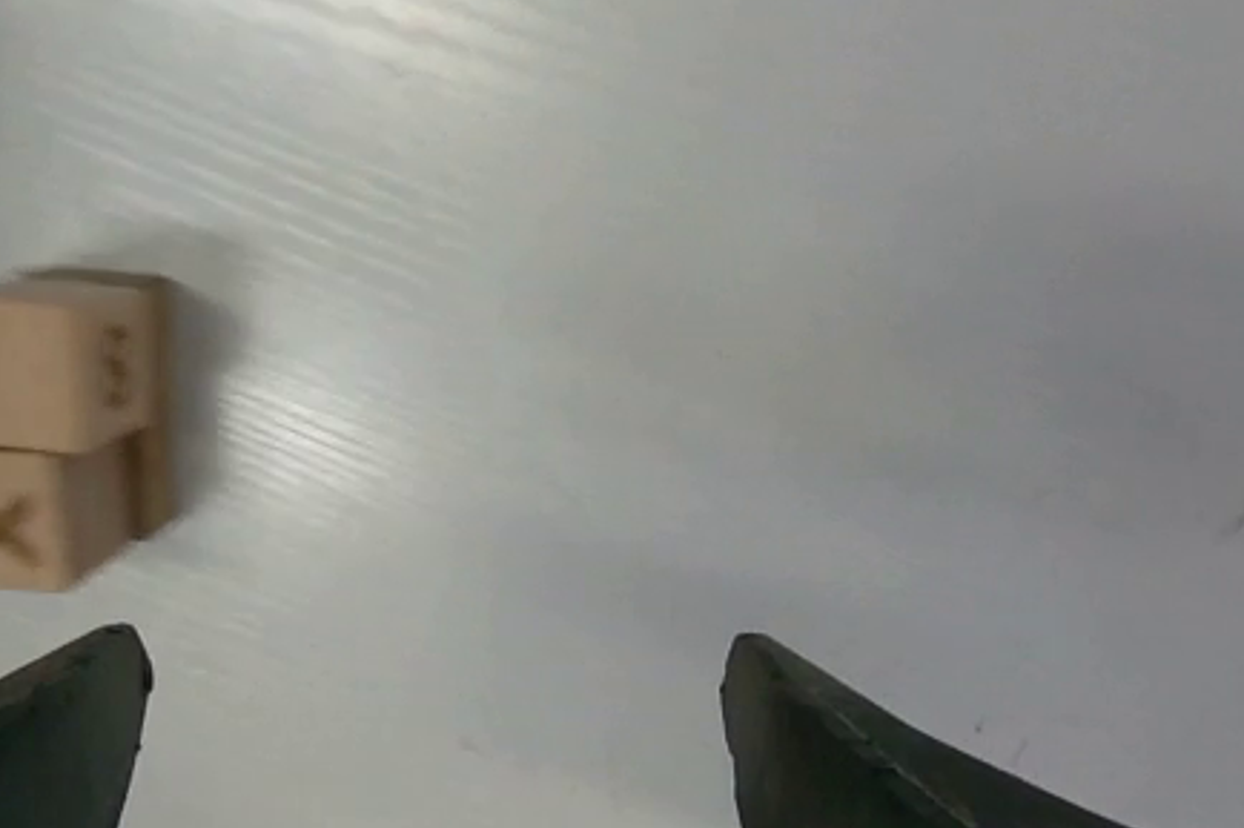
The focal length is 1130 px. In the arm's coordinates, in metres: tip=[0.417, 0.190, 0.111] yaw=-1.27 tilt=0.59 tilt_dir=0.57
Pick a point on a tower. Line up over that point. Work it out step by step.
Tower: pixel (50, 422)
Where the gripper would land: (537, 454)
Error right in the picture ≈ -0.090 m
Error up in the picture ≈ 0.014 m
Picture right, in the arm's axes = (cos(yaw), sin(yaw)) = (cos(-1.27), sin(-1.27)) = (0.296, -0.955)
Picture up, in the arm's axes = (-sin(yaw), cos(yaw)) = (0.955, 0.296)
Move = error right * picture right + error up * picture up = -0.090 * (0.296, -0.955) + 0.014 * (0.955, 0.296) = (-0.013, 0.090) m
New position = tip + move = (0.417, 0.190) + (-0.013, 0.090) = (0.404, 0.280) m
Length of the move = sqrt((-0.013)^2 + 0.090^2) = 0.091 m
Already lined up (within 0.02 m)? 0.091 >= 0.02, so no
